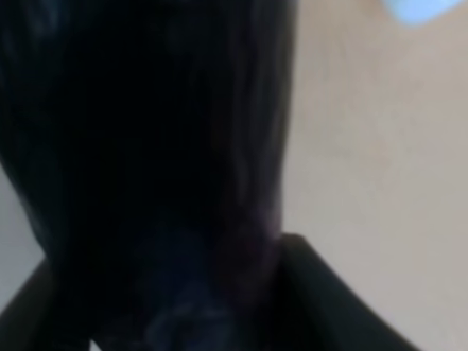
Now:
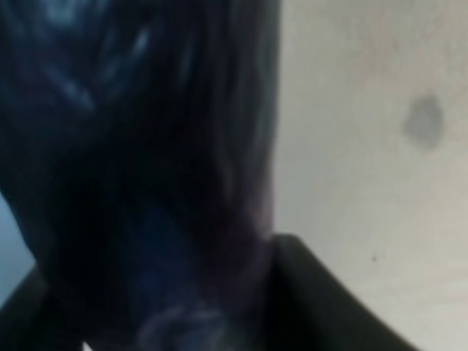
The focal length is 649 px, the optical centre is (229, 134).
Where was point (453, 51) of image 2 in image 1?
out of view
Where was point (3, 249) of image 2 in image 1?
out of view
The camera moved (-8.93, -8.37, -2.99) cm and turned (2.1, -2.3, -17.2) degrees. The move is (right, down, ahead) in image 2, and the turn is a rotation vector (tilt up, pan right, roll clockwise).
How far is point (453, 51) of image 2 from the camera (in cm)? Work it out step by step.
In image 1: out of view, so can't triangulate
Depth by eye ≈ 29.3 cm
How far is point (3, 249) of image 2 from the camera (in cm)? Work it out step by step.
In image 1: out of view, so can't triangulate
Depth by eye ≈ 47.8 cm
